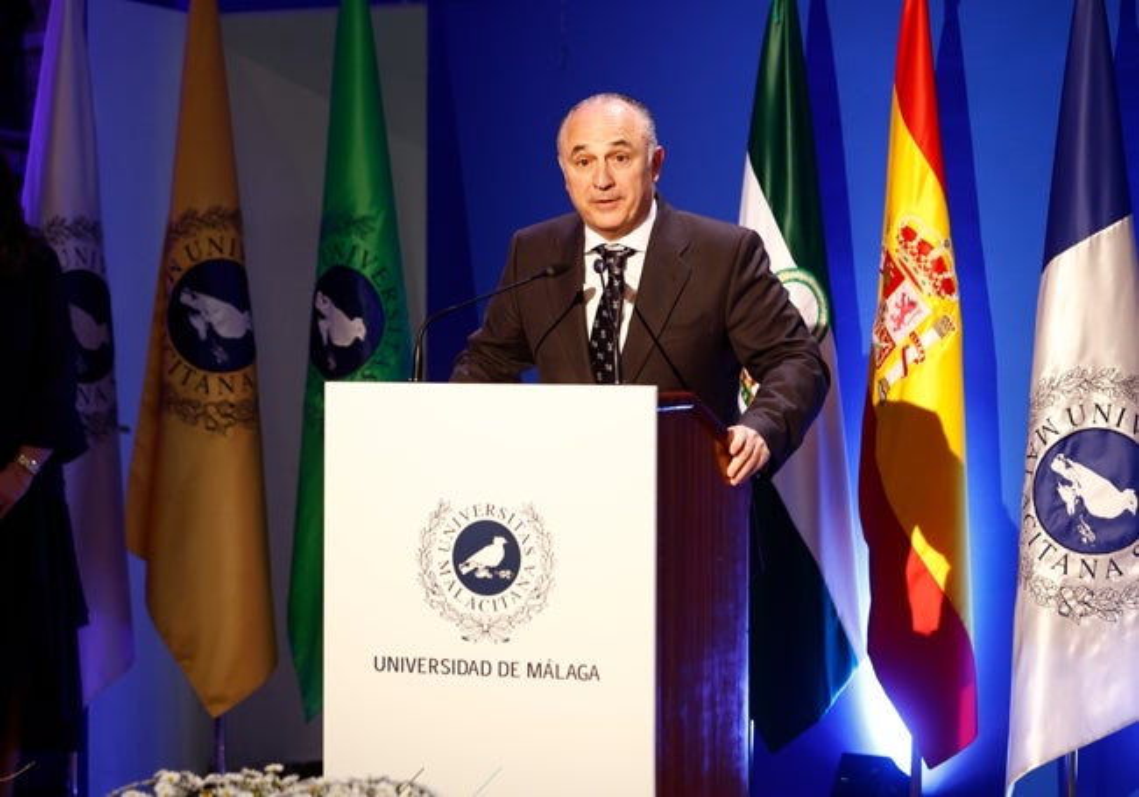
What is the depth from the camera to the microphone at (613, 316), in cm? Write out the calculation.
Opposite edges: (620, 249), (620, 382)
True size parallel to the image plane ≈ 24.9 cm
Size in pixels = 382 - 249 = 133 px
Focal length ≈ 2880 px
Distance = focal length · true size / size in pixels = 2880 · 24.9 / 133 = 539.2 cm
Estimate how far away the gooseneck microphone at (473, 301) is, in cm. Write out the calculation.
Opposite edges: (411, 381), (565, 264)
True size parallel to the image plane ≈ 29.6 cm
Size in pixels = √((565 - 411)² + (381 - 264)²) = 193 px
Distance = focal length · true size / size in pixels = 2880 · 29.6 / 193 = 441.7 cm
